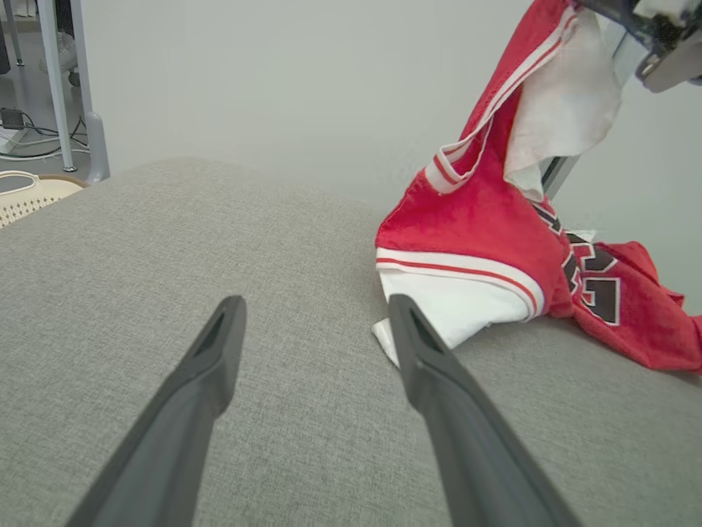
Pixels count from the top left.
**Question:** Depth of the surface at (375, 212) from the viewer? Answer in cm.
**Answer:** 44.2

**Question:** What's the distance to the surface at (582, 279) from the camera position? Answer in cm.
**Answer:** 34.1

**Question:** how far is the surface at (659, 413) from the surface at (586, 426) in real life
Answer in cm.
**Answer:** 7.4

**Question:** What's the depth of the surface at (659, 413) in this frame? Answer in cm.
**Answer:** 25.9

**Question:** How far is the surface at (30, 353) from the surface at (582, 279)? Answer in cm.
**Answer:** 42.6

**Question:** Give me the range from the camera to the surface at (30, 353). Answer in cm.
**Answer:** 18.5

